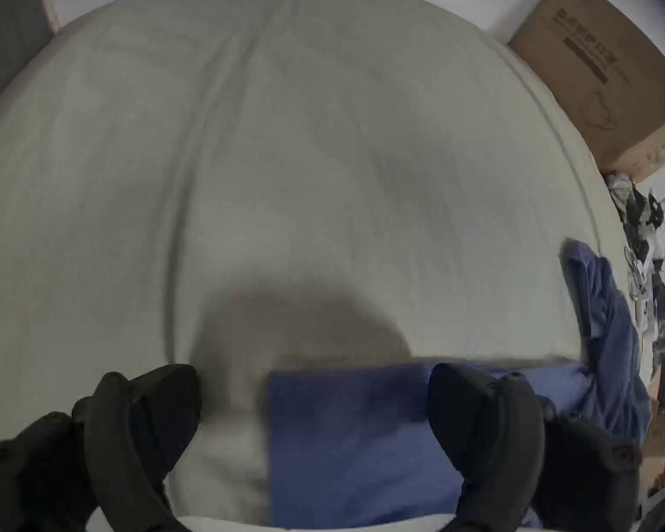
Q: Please report the distance between the lens and pixel 200,199.
[A] 103mm
[B] 246mm
[C] 379mm
[D] 159mm
A: A
Q: Camera-to-pixel 258,208 range?
[A] 76mm
[B] 109mm
A: B
Q: Pixel 490,194 vs pixel 195,342, which is nearer the lens?
[A] pixel 490,194
[B] pixel 195,342
A: B
Q: How far off is pixel 323,207 from whoever took this picture?
[A] 245mm
[B] 117mm
A: B
Q: Tell me the distance from the viewpoint to pixel 364,170.
[A] 238mm
[B] 130mm
A: B
Q: Say the depth of pixel 511,284.
[A] 137mm
[B] 217mm
A: A
